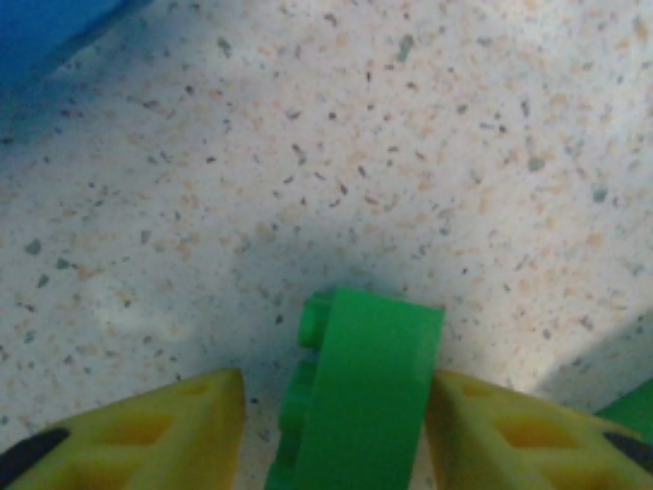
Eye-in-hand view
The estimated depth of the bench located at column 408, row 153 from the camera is 10.0 cm.
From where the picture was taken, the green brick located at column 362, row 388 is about 6.6 cm away.
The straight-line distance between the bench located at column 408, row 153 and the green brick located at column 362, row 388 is 6.0 cm.
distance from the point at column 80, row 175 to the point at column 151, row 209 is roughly 2.2 cm
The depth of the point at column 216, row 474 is 7.6 cm.
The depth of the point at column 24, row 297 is 10.2 cm.
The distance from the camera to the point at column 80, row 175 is 10.3 cm.
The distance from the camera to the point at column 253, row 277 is 10.0 cm.
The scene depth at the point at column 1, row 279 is 10.2 cm.
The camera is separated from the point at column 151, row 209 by 10.2 cm.
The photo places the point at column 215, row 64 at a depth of 10.3 cm.
